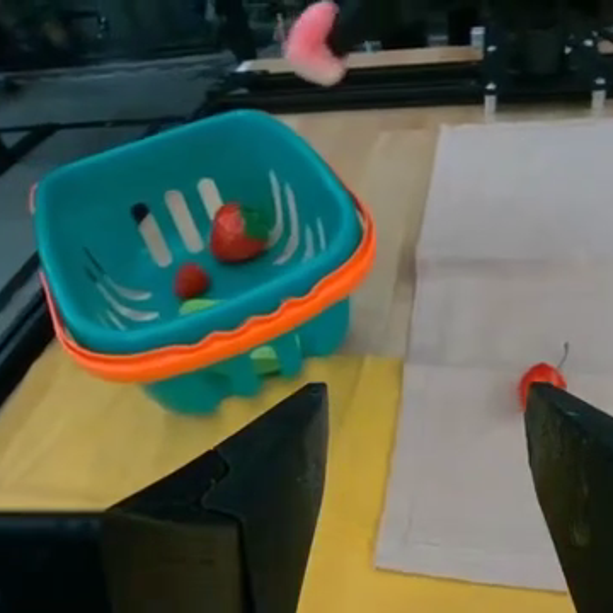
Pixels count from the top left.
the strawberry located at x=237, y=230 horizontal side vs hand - Left
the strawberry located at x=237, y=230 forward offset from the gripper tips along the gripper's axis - 30.0 cm
